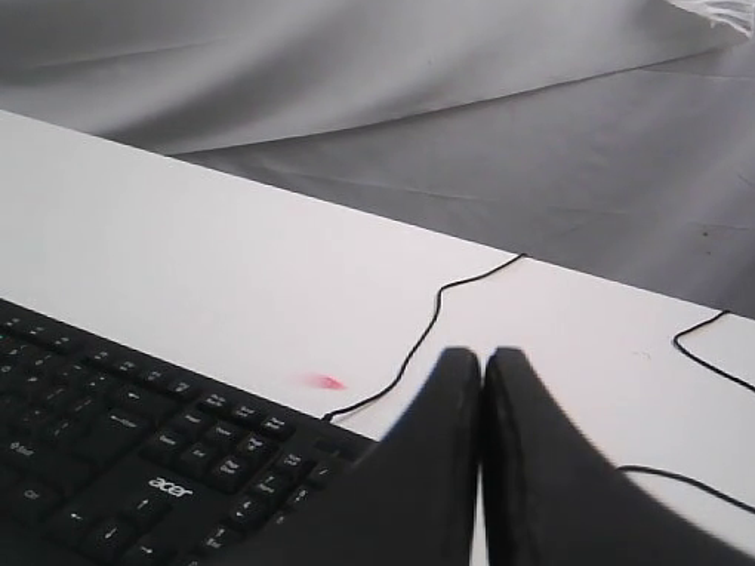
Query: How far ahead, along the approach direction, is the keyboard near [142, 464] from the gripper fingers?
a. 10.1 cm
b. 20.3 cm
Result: b. 20.3 cm
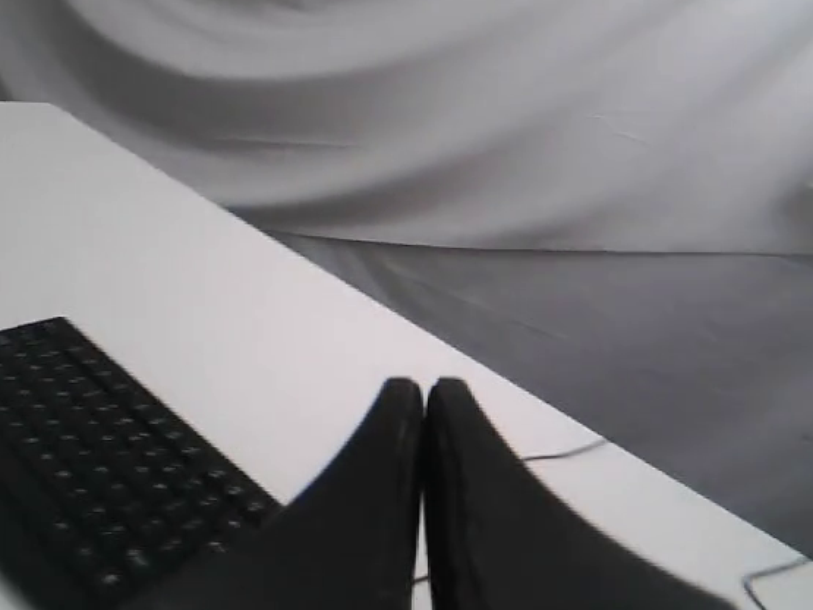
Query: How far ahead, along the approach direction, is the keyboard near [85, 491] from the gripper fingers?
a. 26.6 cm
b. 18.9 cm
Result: a. 26.6 cm
